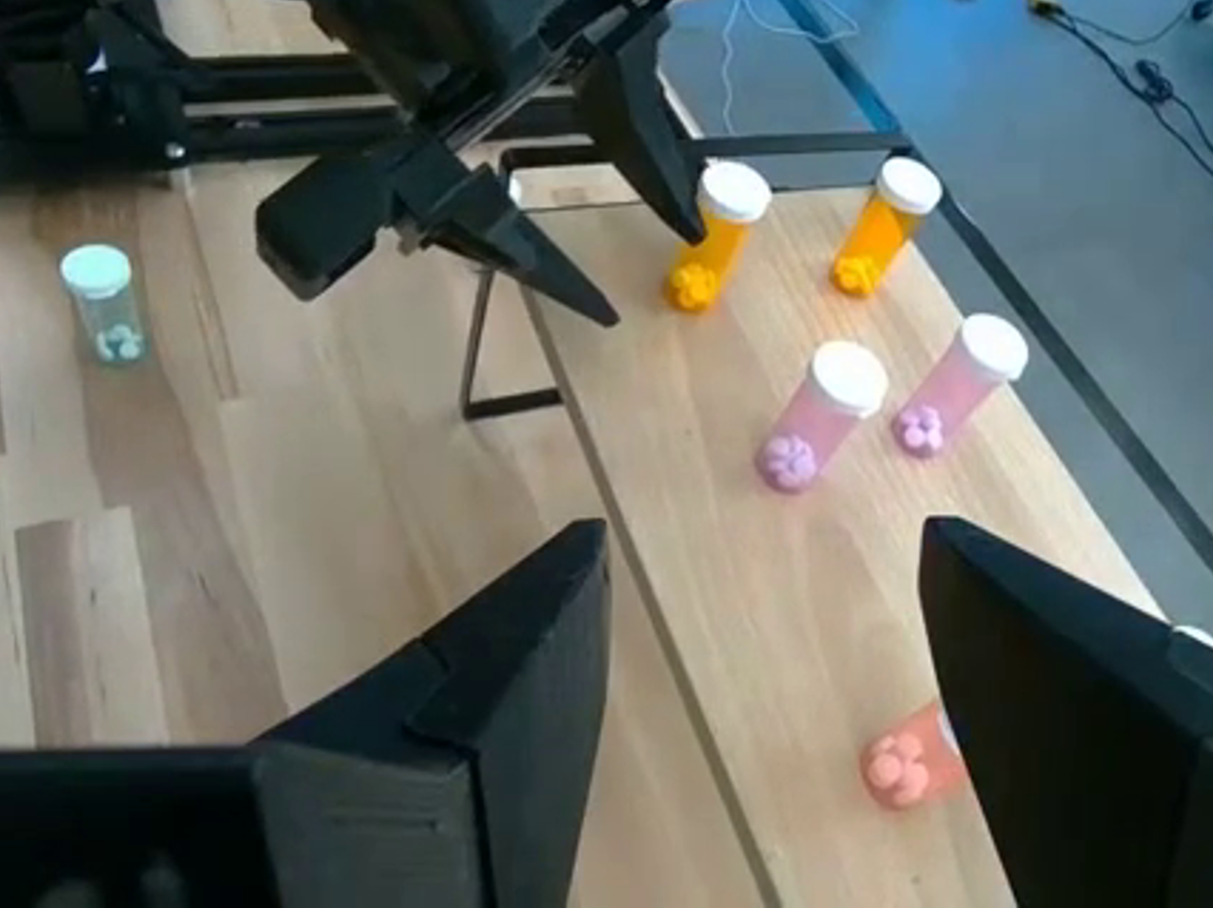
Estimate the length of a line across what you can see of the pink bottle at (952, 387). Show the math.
Actual size ≈ 6.5 cm
Endpoints: (898, 442), (1013, 327)
Size in the image = √((1013 - 898)² + (442 - 327)²) = 163 px
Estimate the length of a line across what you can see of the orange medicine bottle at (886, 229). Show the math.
Actual size ≈ 6.3 cm
Endpoints: (854, 293), (920, 164)
Size in the image = √((920 - 854)² + (293 - 164)²) = 145 px
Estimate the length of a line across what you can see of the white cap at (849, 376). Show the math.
Actual size ≈ 2.7 cm
Endpoints: (820, 347), (878, 405)
Size in the image = √((878 - 820)² + (405 - 347)²) = 82 px
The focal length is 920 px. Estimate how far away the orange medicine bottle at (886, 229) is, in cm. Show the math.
Distance = focal length × actual size / size in the image = 920 × 6.3 / 145 = 40.0 cm
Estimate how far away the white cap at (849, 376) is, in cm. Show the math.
Distance = focal length × actual size / size in the image = 920 × 2.7 / 82 = 30.3 cm
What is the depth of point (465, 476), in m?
0.47
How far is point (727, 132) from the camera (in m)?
2.12
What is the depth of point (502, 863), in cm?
6.4
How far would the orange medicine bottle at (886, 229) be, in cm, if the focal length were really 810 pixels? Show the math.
Distance = focal length × actual size / size in the image = 810 × 6.3 / 145 = 35.2 cm
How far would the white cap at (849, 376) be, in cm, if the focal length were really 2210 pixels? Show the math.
Distance = focal length × actual size / size in the image = 2210 × 2.7 / 82 = 72.8 cm
